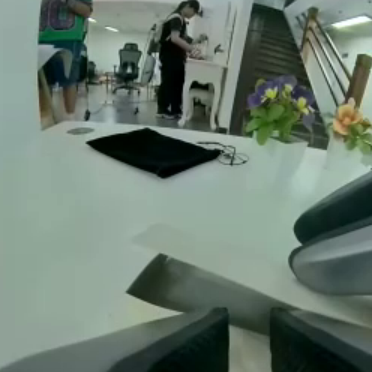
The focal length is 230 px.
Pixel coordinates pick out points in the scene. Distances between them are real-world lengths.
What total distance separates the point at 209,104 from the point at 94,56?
3.917 meters

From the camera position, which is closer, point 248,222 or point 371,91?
point 248,222

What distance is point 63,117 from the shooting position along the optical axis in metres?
1.849

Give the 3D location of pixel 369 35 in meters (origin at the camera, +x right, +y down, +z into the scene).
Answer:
(3.038, -2.789, 2.733)

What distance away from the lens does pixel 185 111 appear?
2.682 meters

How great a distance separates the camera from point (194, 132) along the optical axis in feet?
1.829

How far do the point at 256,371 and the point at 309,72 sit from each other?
4.190 metres

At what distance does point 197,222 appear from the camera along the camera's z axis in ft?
0.752

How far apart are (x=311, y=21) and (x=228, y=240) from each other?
15.671 feet

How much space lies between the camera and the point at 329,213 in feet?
0.405

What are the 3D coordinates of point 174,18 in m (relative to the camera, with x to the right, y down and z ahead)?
(-0.221, -1.964, 2.406)

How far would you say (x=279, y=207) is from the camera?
0.263 meters

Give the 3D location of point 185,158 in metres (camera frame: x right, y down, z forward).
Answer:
(-0.002, -0.044, 0.366)

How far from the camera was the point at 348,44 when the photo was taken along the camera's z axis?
3257mm

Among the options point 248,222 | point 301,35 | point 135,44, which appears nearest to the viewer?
point 248,222

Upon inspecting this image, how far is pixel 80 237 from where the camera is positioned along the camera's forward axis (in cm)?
20.1

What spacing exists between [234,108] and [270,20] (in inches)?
129.61

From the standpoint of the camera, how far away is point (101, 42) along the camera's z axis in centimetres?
492.5

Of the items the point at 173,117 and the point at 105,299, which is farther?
the point at 173,117

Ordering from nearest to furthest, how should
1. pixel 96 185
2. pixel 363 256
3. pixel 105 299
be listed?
pixel 363 256 < pixel 105 299 < pixel 96 185

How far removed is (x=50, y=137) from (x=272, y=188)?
1.456 ft

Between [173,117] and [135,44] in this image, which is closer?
[173,117]

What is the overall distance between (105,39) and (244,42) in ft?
13.969
